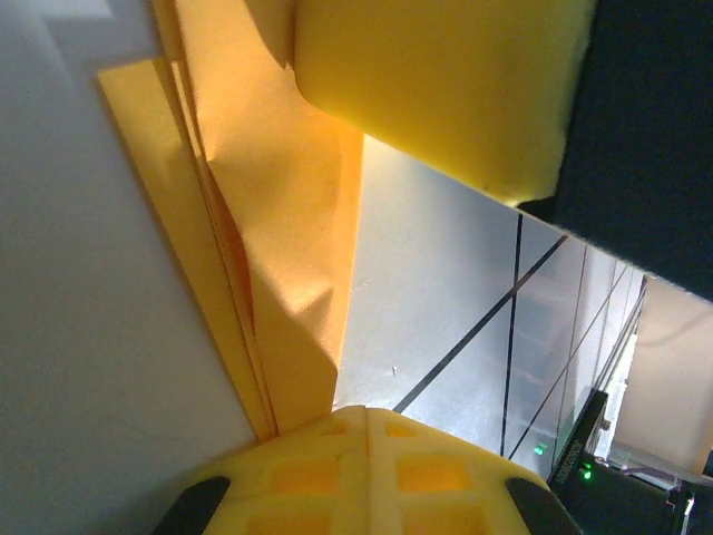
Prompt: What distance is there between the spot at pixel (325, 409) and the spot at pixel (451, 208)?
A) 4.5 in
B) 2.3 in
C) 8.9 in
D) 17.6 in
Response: B

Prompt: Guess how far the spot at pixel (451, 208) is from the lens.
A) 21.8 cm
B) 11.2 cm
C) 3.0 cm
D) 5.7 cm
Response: B

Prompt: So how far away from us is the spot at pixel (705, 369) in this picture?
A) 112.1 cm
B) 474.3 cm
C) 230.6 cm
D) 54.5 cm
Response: D

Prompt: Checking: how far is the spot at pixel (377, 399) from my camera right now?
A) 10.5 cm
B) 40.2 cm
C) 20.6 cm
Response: A

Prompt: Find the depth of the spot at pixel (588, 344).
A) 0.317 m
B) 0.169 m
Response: A

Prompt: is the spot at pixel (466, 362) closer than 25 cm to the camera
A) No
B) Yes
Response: B

